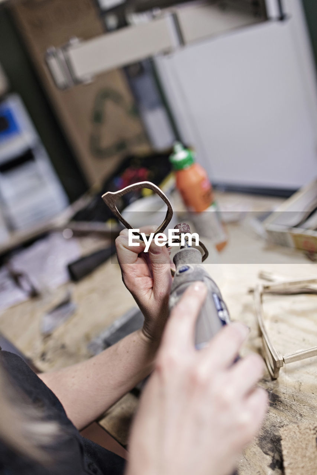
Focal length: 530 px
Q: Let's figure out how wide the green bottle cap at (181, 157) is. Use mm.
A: 36 millimetres.
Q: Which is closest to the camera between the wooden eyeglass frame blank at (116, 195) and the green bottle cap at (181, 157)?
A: The wooden eyeglass frame blank.
